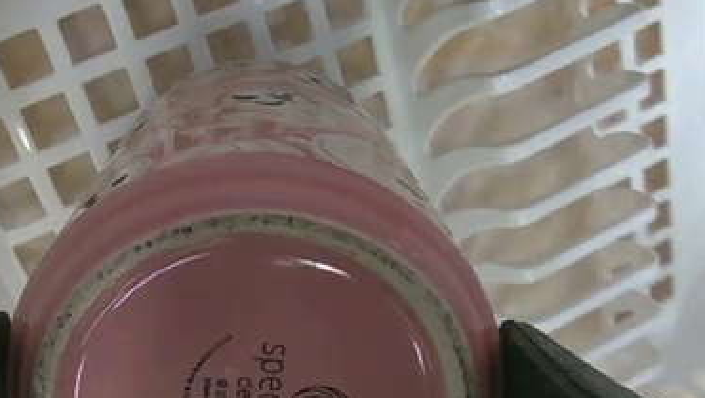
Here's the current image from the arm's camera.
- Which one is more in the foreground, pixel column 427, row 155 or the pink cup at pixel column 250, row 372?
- Going with the pink cup at pixel column 250, row 372.
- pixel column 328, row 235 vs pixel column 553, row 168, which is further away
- That would be pixel column 553, row 168.
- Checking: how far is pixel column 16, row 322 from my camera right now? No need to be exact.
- Maybe 13 centimeters.
